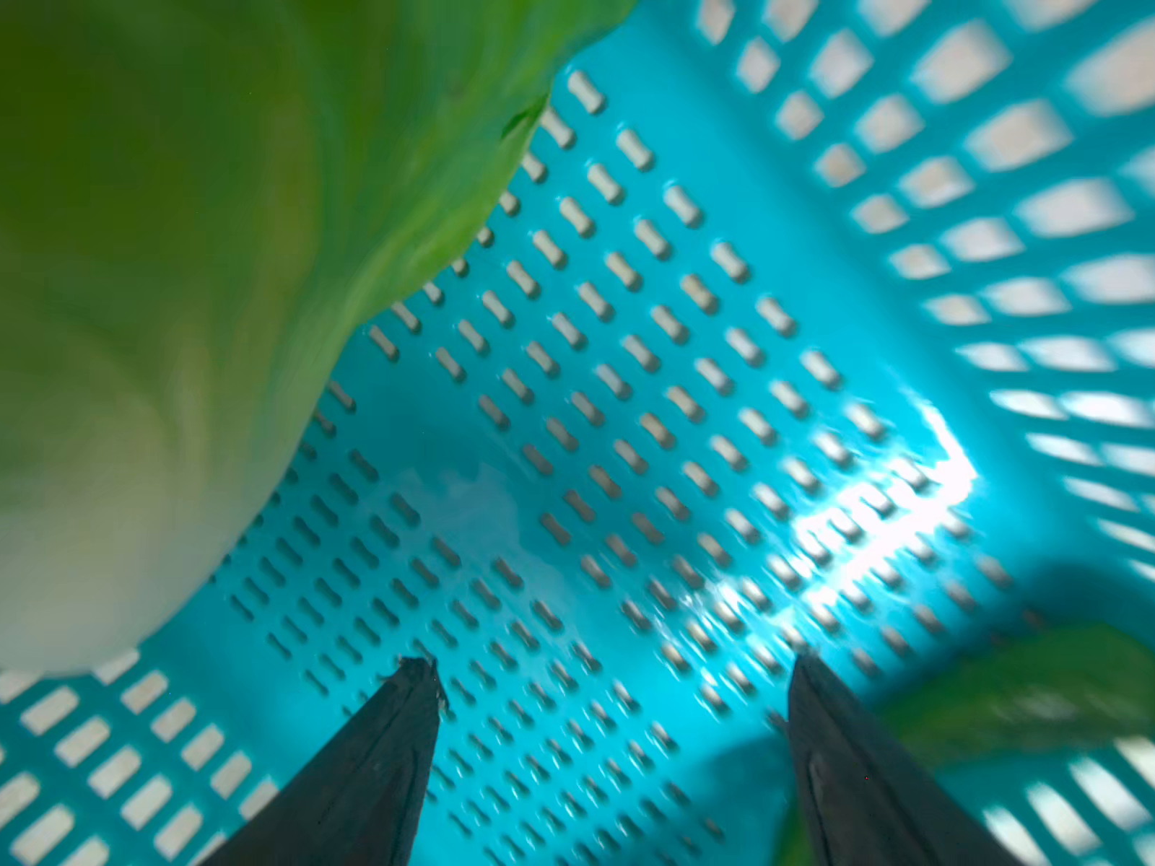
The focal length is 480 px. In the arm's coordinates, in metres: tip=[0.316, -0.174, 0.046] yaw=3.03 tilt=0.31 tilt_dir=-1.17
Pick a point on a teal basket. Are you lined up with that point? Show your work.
Teal basket: pixel (837, 371)
Spot straight below the gripper: (620, 594)
Error right in the image ≈ 0.048 m
Error up in the image ≈ 0.055 m
Image right, in the arm's axes = (cos(yaw), sin(yaw)) = (cos(3.03), sin(3.03)) = (-0.994, 0.111)
Image up, in the arm's axes = (-sin(yaw), cos(yaw)) = (-0.111, -0.994)
Move = error right × image right + error up × image up = 0.048 × (-0.994, 0.111) + 0.055 × (-0.111, -0.994) = (-0.054, -0.049) m
Goal = tip + move = (0.316, -0.174) + (-0.054, -0.049) = (0.262, -0.223) m
Distance to move = √((-0.054)² + (-0.049)²) = 0.073 m
Lined up (within 0.02 m)? 0.073 ≥ 0.02, so no
